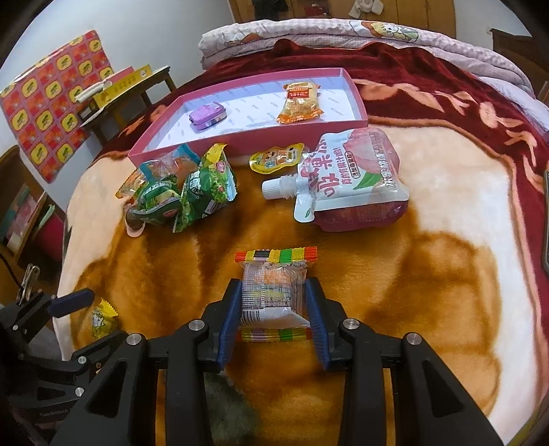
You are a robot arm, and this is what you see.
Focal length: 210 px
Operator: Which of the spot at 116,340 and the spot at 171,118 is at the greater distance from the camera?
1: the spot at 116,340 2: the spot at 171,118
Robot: 2
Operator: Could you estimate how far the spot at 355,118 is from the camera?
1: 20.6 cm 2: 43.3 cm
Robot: 1
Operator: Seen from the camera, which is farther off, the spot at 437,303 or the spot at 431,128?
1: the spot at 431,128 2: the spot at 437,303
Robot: 1
